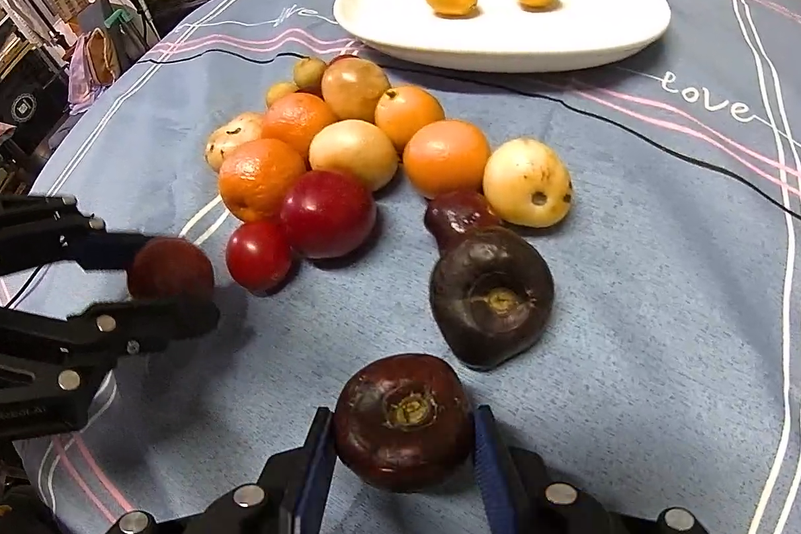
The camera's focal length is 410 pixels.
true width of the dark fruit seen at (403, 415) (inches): 1.5
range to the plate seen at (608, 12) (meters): 0.219
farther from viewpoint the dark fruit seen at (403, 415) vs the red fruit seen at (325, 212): red fruit
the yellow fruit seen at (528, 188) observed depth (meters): 0.149
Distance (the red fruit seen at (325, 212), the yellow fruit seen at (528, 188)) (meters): 0.081
